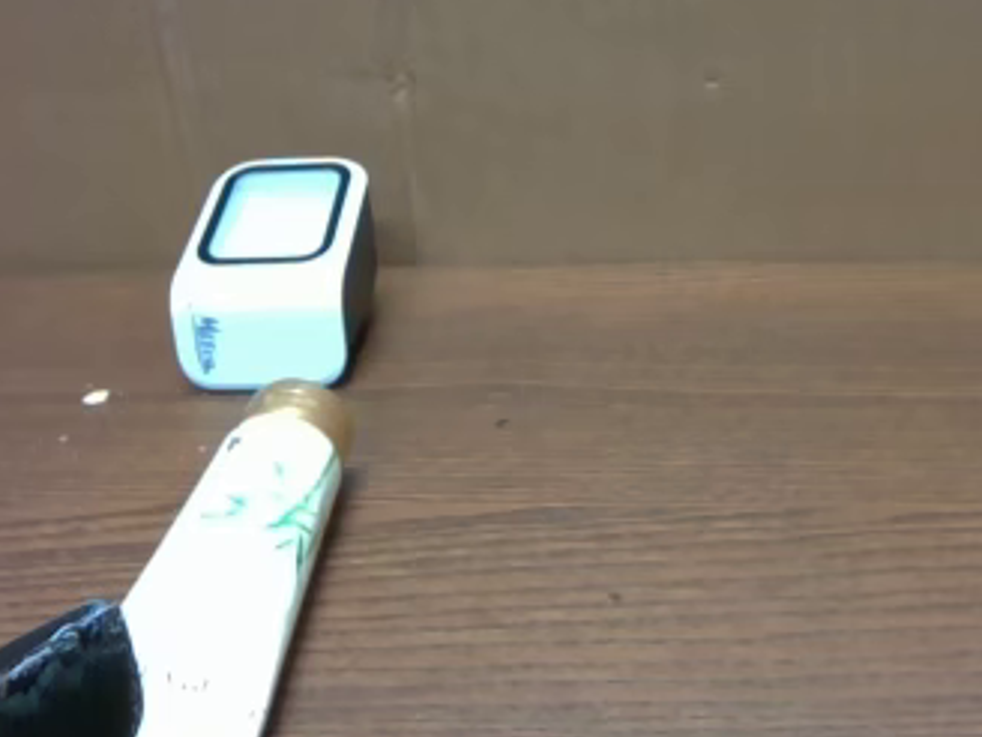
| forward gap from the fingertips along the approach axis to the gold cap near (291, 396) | 29.7 cm |
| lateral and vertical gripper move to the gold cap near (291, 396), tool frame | left 13.7 cm; down 14.4 cm |
